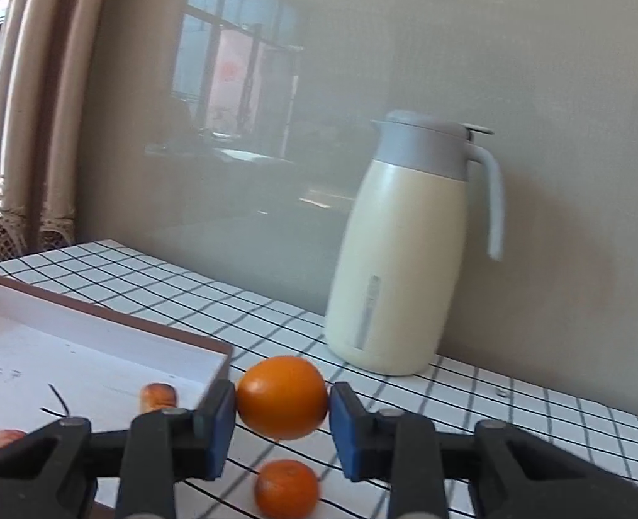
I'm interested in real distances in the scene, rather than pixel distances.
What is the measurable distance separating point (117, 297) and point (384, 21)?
0.494 m

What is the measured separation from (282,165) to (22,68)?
479 millimetres

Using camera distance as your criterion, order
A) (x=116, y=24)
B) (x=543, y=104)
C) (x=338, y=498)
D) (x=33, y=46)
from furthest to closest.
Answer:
(x=116, y=24) > (x=33, y=46) > (x=543, y=104) > (x=338, y=498)

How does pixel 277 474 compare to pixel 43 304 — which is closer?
pixel 277 474

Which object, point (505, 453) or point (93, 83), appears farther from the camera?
point (93, 83)

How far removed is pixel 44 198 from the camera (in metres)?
0.715

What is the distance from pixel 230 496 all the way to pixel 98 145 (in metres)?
0.698

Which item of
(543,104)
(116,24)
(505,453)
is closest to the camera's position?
(505,453)

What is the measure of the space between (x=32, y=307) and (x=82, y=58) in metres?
0.490

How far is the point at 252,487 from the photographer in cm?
29.3

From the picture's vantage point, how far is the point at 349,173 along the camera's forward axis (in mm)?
612

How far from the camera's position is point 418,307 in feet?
1.550

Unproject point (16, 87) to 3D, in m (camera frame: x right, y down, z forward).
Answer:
(-0.497, -0.296, 0.628)

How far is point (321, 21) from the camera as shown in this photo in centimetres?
59.2

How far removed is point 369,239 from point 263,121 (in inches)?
10.86

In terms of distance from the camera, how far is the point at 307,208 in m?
0.639

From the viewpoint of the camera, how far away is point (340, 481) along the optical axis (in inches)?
12.49

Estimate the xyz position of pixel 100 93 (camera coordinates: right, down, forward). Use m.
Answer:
(-0.390, -0.307, 0.752)

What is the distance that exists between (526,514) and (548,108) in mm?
559

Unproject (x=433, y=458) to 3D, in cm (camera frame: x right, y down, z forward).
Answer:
(2.1, 3.5, 7.7)

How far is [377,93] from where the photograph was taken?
58.1 centimetres

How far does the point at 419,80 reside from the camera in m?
0.558
